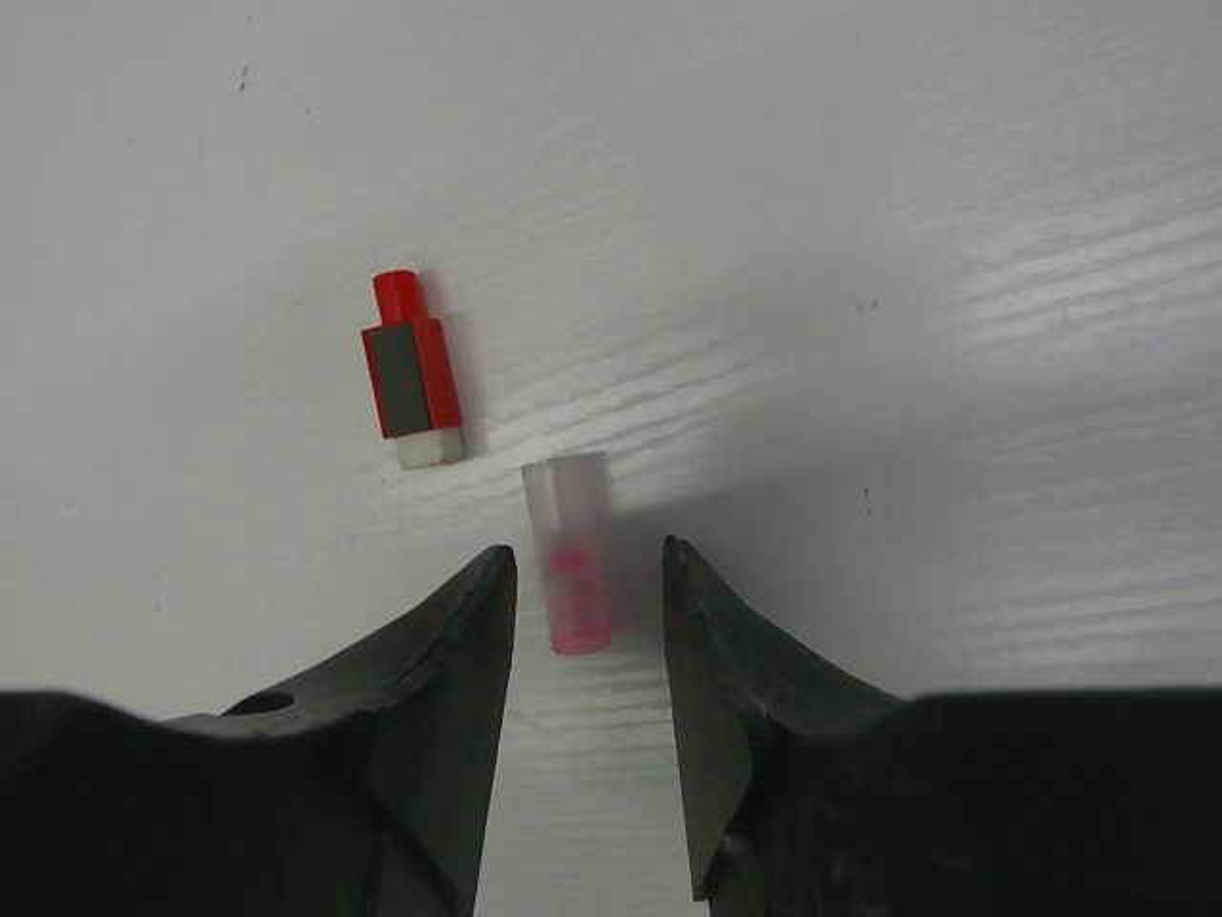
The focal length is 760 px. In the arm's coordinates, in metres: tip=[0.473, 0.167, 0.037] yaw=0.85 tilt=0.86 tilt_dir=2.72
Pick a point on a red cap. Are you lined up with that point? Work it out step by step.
Red cap: pixel (396, 287)
Where the gripper would land if lowered straight down: (599, 555)
Offset right in the picture ≈ -0.040 m
Offset up in the picture ≈ 0.056 m
Picture right, in the arm's axes = (cos(yaw), sin(yaw)) = (cos(0.85), sin(0.85)) = (0.660, 0.751)
Picture up, in the arm's axes = (-sin(yaw), cos(yaw)) = (-0.751, 0.660)
Move = offset right × picture right + offset up × picture up = -0.040 × (0.660, 0.751) + 0.056 × (-0.751, 0.660) = (-0.068, 0.007) m
New position = tip + move = (0.473, 0.167) + (-0.068, 0.007) = (0.405, 0.174) m
Length of the move = √((-0.068)² + 0.007²) = 0.068 m
Lined up (within 0.02 m)? 0.068 ≥ 0.02, so no
